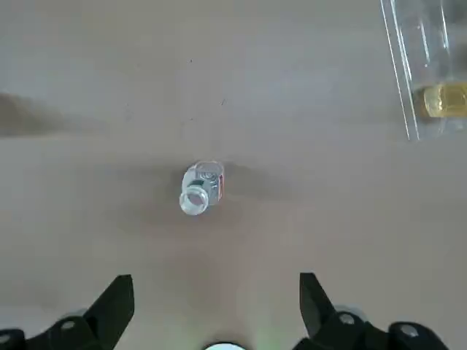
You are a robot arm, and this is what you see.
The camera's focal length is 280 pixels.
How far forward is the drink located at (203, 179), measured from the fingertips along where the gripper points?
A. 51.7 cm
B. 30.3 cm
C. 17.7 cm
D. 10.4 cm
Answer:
B.
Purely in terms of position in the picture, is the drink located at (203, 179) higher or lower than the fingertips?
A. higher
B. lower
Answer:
A.
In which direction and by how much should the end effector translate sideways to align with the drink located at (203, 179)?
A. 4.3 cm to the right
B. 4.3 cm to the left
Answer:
B.
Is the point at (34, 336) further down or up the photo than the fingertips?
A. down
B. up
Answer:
A.
